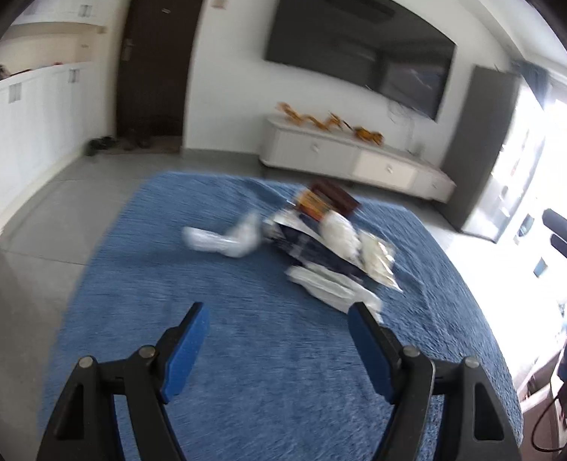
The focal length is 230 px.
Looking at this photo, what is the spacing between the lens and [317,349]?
0.205 m

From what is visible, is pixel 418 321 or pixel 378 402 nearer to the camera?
pixel 378 402

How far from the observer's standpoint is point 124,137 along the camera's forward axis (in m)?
1.789

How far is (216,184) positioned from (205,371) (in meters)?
0.328

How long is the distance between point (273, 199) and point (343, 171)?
132.9cm

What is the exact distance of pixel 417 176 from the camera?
1.698m

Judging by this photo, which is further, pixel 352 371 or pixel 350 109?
pixel 350 109

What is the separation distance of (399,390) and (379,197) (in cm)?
197.3

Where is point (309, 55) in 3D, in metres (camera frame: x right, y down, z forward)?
(0.183, -1.197, 1.243)

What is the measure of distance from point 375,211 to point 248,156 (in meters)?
1.426

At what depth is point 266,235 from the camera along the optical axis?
315mm

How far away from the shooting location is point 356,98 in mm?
1507

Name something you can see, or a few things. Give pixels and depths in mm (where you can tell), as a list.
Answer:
- crumpled white tissue (226,240): 259 mm
- clear yellowish bag (376,259)
- white wad (341,233): 284 mm
- dark blue wrapper (309,246): 281 mm
- blue rug (245,366): 178 mm
- flat white wrapper (331,287): 254 mm

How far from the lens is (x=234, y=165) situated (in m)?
1.676

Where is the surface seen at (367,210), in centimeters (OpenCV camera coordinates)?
(17.7, -4.2, 46.3)

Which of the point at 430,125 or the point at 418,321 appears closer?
the point at 418,321

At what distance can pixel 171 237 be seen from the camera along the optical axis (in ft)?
0.923

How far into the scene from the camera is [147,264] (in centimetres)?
23.7
